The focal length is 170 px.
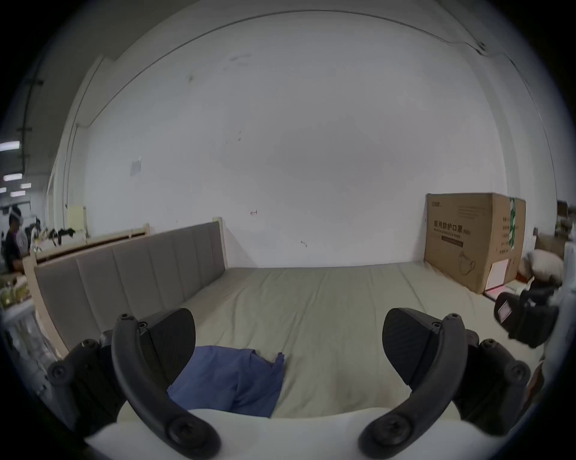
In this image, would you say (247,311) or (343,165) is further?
(343,165)

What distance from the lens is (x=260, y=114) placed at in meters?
1.041

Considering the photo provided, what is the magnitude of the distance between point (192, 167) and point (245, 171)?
0.477 meters

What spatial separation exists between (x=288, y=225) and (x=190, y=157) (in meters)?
0.968

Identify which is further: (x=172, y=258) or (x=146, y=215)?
(x=146, y=215)

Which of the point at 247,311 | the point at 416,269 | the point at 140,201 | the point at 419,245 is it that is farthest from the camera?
the point at 140,201

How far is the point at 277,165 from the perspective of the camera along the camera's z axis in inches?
42.98

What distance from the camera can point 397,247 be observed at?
106.1 cm

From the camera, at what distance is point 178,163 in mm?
1184

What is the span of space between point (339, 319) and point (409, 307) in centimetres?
31.1

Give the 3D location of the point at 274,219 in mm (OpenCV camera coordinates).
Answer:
(-89, -77, 1153)

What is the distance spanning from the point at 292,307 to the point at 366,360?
38.7cm

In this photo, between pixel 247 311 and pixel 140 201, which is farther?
pixel 140 201

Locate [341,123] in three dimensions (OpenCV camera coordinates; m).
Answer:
(0.367, -0.736, 0.982)

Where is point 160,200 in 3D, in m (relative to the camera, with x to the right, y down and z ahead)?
(-1.156, -0.275, 1.260)

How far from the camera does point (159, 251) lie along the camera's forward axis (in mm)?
606

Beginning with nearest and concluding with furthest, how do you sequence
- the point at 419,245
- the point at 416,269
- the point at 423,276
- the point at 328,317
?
1. the point at 328,317
2. the point at 423,276
3. the point at 416,269
4. the point at 419,245

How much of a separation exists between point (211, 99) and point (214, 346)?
165.0 cm

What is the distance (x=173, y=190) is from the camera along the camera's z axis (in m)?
1.227

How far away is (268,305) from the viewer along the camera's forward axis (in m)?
0.705

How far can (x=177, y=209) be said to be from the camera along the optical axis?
1.247m

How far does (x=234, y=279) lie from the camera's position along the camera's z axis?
0.996m

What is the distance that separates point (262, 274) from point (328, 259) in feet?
1.501
